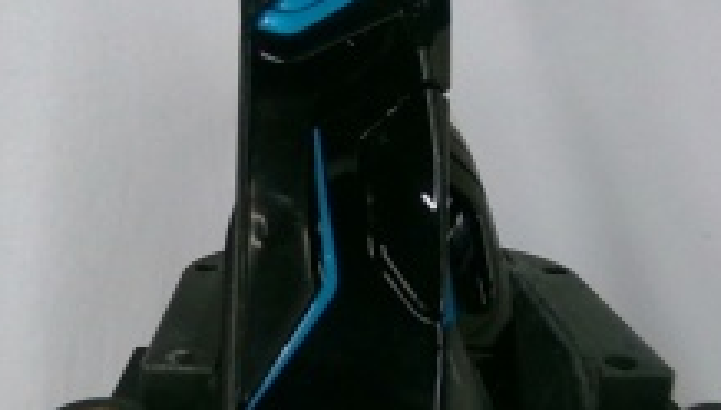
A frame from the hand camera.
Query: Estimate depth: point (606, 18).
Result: 178 millimetres
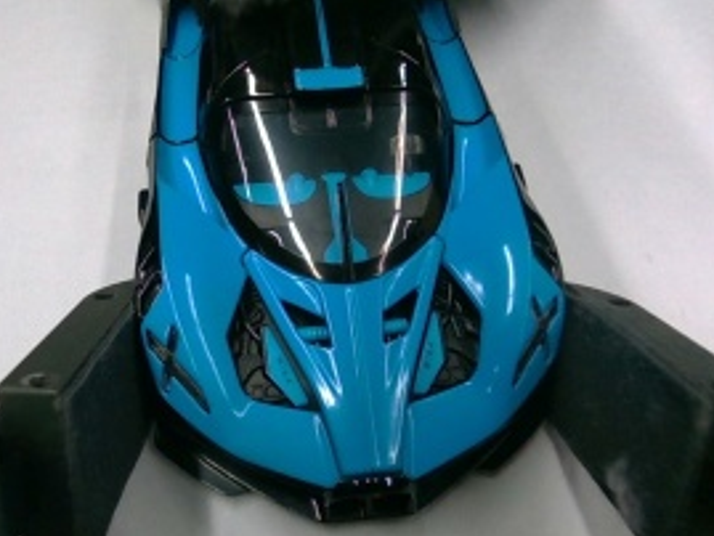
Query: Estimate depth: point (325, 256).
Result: 83 millimetres
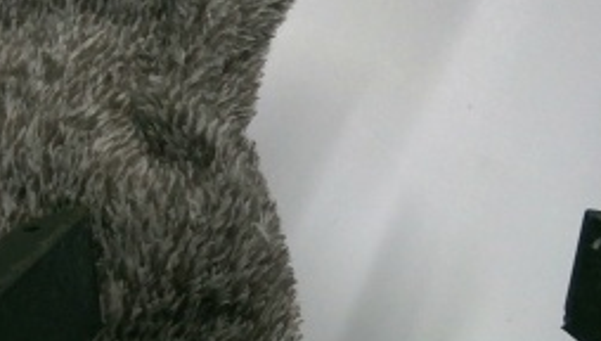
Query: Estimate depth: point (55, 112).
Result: 115 millimetres
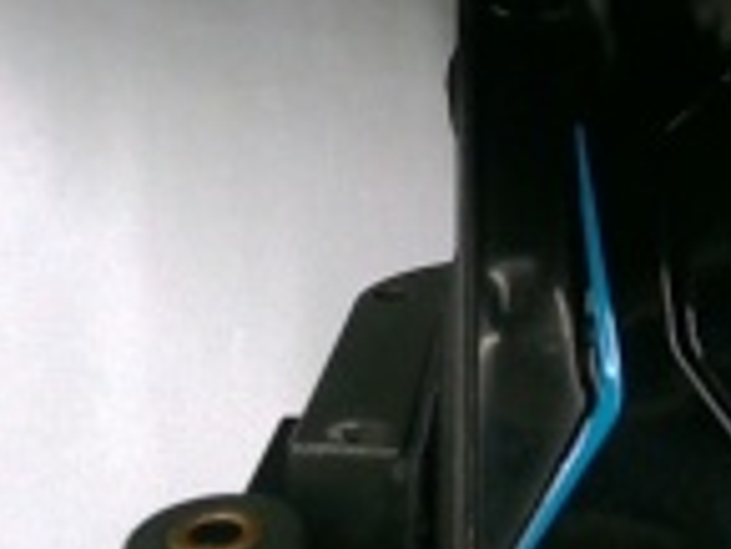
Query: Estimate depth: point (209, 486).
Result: 125 millimetres
